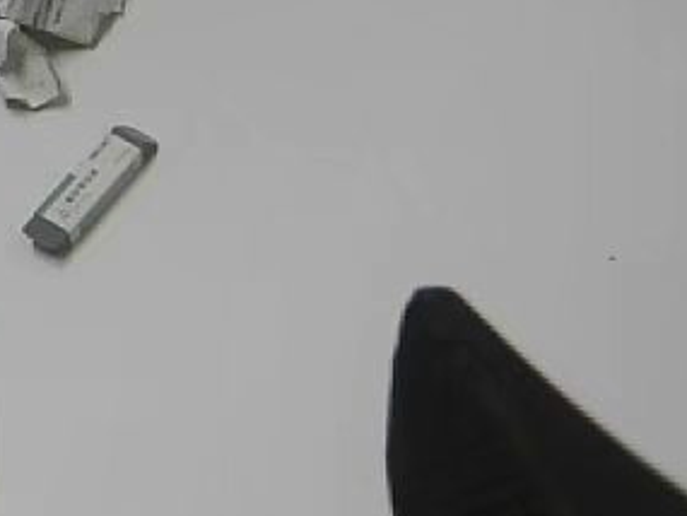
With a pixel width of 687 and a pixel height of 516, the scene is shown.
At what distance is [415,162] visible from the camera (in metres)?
0.444

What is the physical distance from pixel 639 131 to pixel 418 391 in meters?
0.372

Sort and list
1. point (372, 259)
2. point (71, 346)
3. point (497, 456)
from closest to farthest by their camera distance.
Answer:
point (497, 456)
point (71, 346)
point (372, 259)

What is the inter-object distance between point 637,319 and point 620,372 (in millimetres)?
22

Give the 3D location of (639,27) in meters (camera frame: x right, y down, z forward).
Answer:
(0.121, -0.095, 0.497)

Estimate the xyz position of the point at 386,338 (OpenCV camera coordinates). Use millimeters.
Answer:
(14, 26, 400)

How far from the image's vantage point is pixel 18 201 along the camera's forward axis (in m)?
0.414

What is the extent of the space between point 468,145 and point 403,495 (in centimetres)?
33.9

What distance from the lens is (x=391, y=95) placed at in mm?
462

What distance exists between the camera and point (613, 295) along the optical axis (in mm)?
420

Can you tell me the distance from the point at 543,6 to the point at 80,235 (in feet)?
0.720

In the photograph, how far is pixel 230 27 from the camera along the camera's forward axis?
0.474 meters

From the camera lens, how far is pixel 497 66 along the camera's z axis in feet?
1.565

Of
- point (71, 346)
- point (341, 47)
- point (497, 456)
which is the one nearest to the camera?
point (497, 456)

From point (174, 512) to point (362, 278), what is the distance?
104 mm

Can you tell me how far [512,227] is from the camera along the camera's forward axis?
432mm

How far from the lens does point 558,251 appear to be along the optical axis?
0.428m

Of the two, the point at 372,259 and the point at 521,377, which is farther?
the point at 372,259

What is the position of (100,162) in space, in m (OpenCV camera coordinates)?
(-0.087, -0.034, 0.416)

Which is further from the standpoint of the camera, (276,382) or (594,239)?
(594,239)

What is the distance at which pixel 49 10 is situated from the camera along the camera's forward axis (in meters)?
0.441

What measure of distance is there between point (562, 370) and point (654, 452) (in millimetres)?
36

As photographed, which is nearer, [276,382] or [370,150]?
[276,382]
